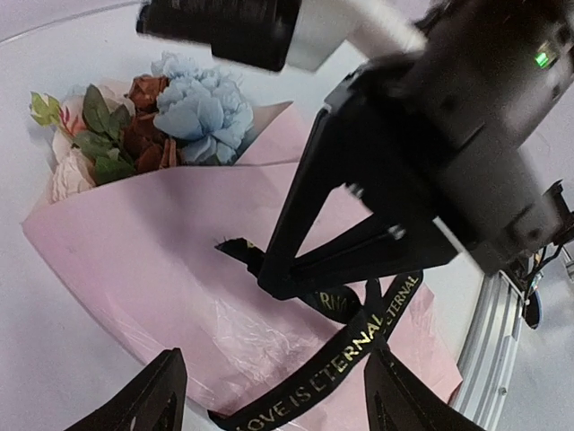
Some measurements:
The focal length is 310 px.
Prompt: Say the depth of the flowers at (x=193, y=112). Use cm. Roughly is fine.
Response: Roughly 20 centimeters from the viewpoint.

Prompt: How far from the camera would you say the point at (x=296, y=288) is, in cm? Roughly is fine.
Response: 12 centimeters or so.

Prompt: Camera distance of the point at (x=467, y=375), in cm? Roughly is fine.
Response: The point at (x=467, y=375) sits about 26 centimeters away.

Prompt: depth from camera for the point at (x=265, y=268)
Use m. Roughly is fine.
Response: 0.12 meters.

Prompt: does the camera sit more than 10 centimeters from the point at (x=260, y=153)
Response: Yes

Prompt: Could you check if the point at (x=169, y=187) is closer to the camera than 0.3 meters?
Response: Yes

